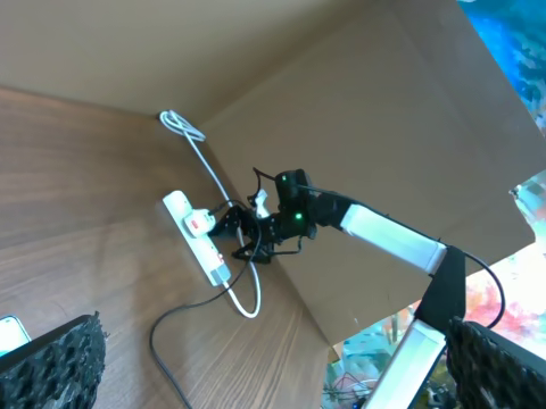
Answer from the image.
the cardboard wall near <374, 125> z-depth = 100.7 centimetres
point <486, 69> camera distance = 93.3 centimetres
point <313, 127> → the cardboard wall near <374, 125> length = 16.9 centimetres
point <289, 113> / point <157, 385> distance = 78.6 centimetres
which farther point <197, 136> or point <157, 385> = point <197, 136>
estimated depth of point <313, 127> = 104.1 centimetres
